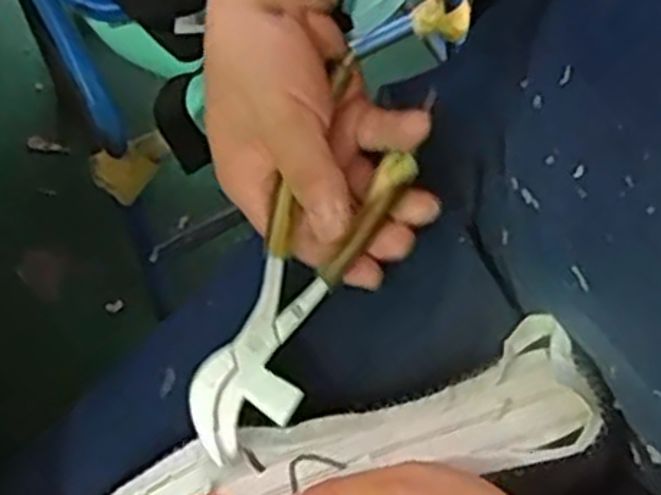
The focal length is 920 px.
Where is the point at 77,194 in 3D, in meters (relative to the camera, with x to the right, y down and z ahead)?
(-0.290, -0.060, 1.068)

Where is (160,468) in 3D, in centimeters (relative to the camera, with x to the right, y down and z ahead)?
(-8.0, 10.5, 43.9)

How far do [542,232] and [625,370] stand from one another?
6.4 centimetres

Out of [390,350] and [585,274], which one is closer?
[585,274]

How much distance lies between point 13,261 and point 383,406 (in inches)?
28.91

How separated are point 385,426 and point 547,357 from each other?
0.082 metres

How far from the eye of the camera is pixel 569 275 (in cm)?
36.7

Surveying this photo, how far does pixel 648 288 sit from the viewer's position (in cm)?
32.2

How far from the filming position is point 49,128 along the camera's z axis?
1.101 metres

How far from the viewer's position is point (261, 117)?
40.0cm

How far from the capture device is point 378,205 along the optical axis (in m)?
0.428

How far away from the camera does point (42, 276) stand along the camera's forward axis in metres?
1.046

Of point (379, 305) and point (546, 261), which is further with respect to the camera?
point (379, 305)

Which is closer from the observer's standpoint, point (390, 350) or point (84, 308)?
point (390, 350)

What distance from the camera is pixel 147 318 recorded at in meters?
1.023

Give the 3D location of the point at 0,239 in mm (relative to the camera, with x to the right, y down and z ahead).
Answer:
(-376, -9, 1066)

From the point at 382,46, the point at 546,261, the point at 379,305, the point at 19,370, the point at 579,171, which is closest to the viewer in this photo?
the point at 579,171

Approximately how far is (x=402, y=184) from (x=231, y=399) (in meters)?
0.125

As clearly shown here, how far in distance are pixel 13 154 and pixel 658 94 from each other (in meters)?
0.934

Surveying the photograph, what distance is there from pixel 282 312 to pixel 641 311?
0.528 ft

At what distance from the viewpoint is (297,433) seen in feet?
1.399

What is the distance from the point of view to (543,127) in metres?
0.361

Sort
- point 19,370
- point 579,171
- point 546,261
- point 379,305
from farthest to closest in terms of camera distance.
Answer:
1. point 19,370
2. point 379,305
3. point 546,261
4. point 579,171
